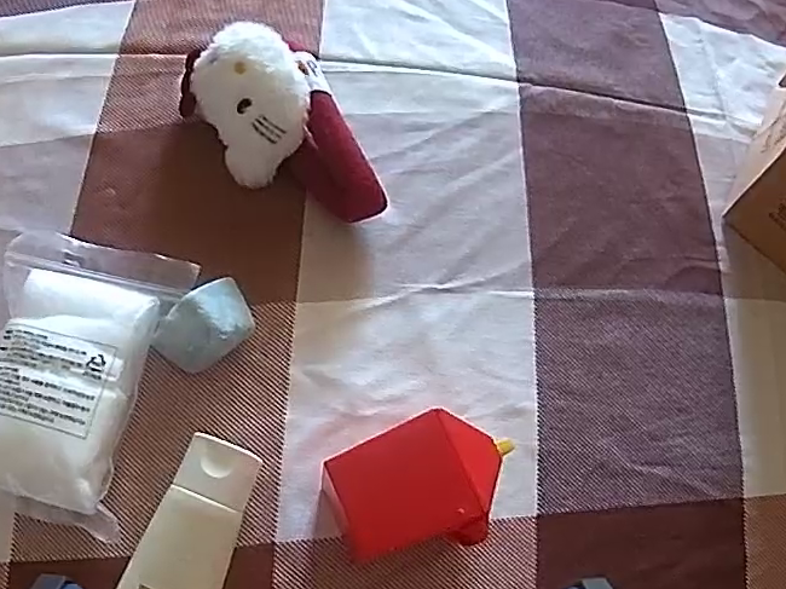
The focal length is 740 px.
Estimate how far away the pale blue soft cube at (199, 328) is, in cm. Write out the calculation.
Actual size: about 4.0 cm
Opposite edges: (164, 356), (243, 296)
Size in the image = sqrt((243 - 164)^2 + (356 - 296)^2) = 99 px
Distance = focal length * actual size / size in the image = 740 * 4.0 / 99 = 29.9 cm
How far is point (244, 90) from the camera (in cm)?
30.4
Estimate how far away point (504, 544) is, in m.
0.29
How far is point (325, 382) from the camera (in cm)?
30.8
